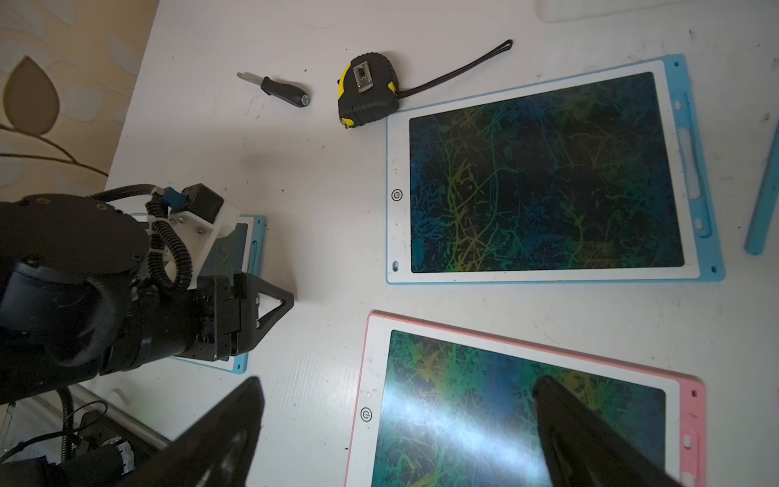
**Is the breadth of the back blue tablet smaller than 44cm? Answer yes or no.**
Yes.

